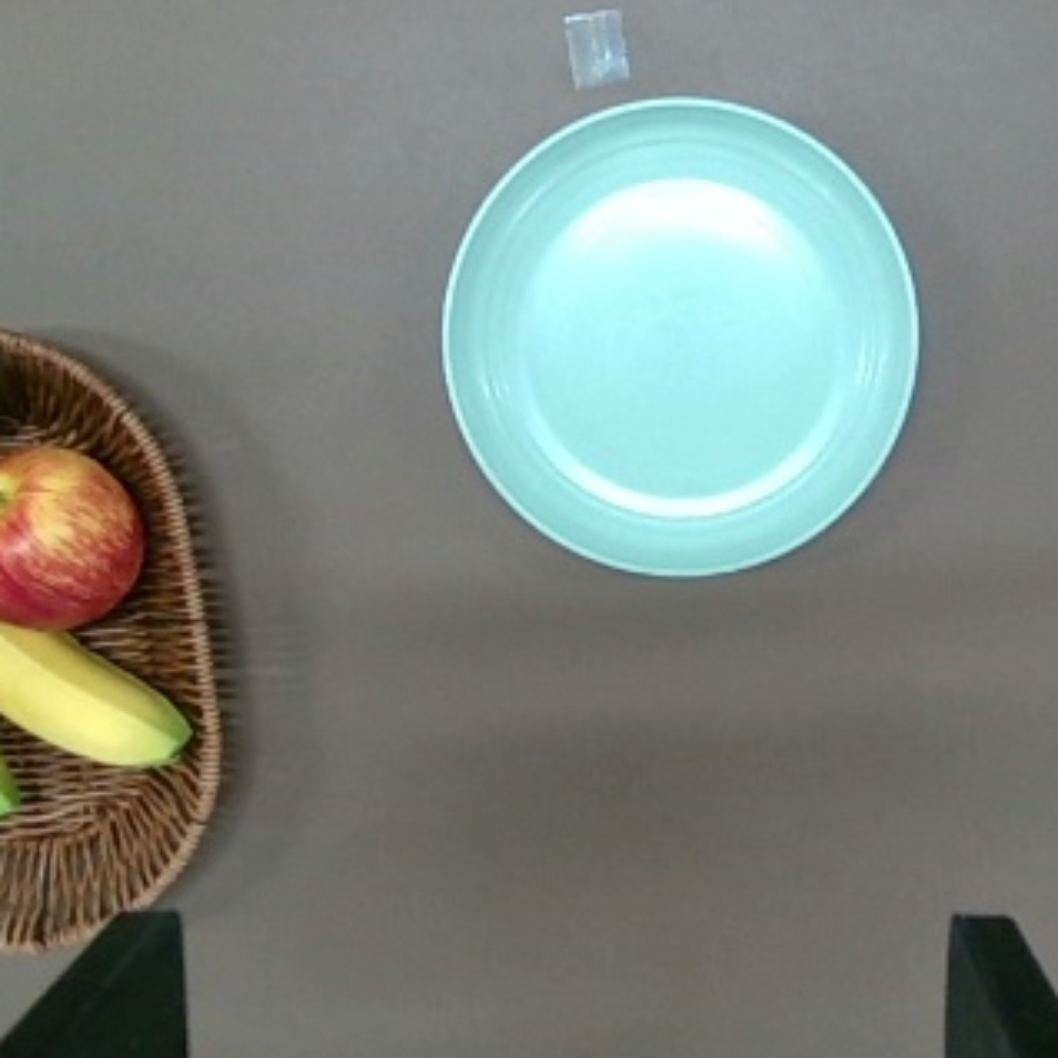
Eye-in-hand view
[request] Do you know how wide the pale mint-green plate is?
[reply] Just about 19.7 cm.
[request] Estimate the real-world distance between the red apple at (38, 540) and the pale mint-green plate at (683, 291).
[reply] Roughly 28.2 cm in a straight line.
